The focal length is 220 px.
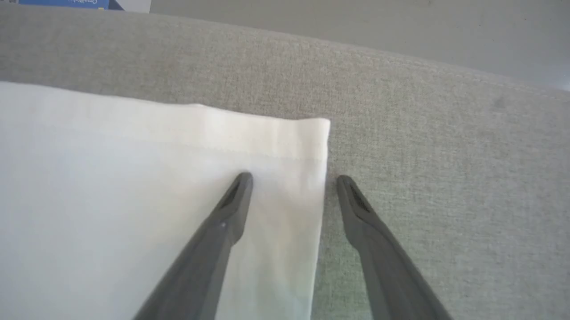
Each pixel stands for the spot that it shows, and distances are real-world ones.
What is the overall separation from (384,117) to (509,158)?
7.9 centimetres

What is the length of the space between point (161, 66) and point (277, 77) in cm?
6.6

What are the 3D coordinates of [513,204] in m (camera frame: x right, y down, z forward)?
(0.129, 0.026, 0.119)

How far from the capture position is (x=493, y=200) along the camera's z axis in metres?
0.119

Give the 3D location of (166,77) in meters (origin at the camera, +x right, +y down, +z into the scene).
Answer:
(-0.066, -0.046, 0.121)

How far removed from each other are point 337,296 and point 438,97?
12.5 cm

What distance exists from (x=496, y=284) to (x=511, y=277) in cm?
1.0

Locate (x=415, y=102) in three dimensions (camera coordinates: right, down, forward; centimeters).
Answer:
(7.6, -3.3, 12.7)

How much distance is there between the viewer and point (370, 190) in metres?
0.116

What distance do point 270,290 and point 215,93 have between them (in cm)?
10.5

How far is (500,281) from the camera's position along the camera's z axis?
0.363 feet

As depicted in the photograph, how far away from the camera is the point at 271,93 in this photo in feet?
0.401

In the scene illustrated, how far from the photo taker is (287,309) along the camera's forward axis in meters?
0.102

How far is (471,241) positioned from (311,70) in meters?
0.129

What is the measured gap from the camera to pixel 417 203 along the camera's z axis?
117mm

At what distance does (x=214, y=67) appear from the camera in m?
0.124

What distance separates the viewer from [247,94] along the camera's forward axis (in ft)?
0.397

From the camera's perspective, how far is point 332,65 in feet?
0.419
